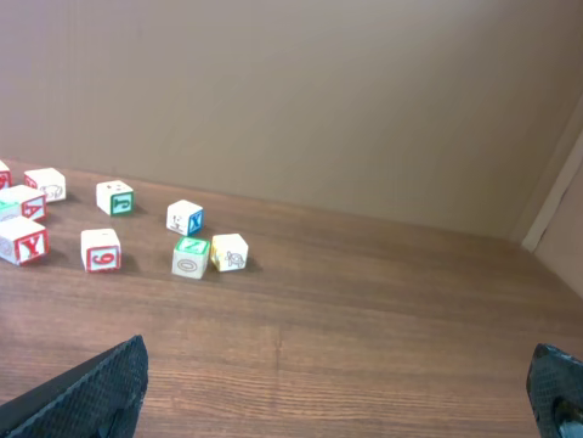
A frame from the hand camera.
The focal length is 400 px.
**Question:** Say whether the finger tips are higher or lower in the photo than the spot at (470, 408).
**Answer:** Higher.

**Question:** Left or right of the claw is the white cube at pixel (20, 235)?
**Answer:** Left.

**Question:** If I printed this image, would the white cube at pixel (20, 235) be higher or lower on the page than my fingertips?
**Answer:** Higher.

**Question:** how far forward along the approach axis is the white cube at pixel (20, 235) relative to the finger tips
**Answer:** 24.3 cm.

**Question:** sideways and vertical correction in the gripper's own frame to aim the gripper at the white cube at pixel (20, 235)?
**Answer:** Left: 29.2 cm, then down: 9.1 cm.

